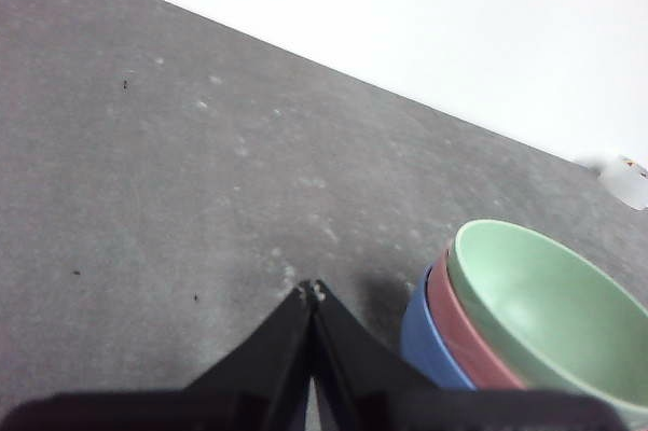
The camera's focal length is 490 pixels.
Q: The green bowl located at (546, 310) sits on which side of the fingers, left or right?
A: For the green bowl located at (546, 310), it's right.
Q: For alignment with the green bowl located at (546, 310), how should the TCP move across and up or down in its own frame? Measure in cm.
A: Move 17.9 cm to the right and 14.0 cm down.
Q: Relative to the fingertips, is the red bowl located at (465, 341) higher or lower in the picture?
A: In the picture, the red bowl located at (465, 341) appears lower than the fingertips.
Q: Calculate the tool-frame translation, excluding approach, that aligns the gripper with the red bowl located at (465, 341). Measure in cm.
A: The alignment correction needed for the red bowl located at (465, 341) in the end effector's frame is 8.4 cm to the right and 9.6 cm down.
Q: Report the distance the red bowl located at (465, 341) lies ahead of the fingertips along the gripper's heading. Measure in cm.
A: 11.0 cm from the fingertips.
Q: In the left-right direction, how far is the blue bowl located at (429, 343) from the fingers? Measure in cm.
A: Should be 7.1 cm to the right.
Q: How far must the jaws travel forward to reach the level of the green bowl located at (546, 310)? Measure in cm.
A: Estimated 20.6 cm.
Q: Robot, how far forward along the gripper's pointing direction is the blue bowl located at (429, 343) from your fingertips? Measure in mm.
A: 130 mm forward.
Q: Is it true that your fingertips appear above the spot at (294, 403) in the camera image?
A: Yes.
